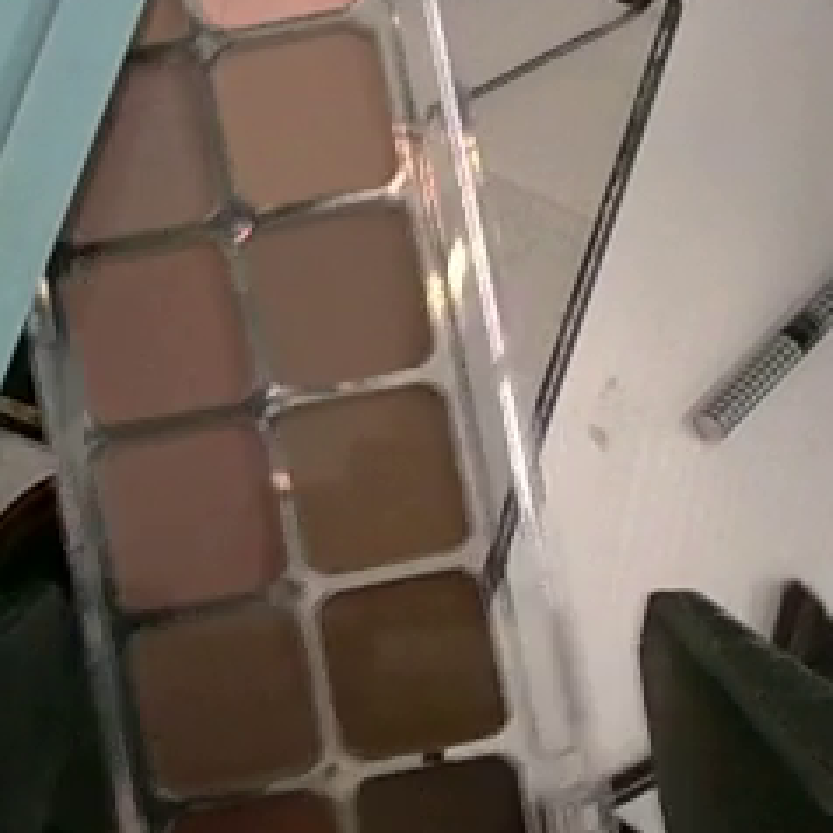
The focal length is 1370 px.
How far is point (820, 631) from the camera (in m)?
0.387
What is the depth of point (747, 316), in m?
0.377
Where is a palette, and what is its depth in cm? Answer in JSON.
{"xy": [362, 799], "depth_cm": 15.0}
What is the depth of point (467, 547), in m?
0.151
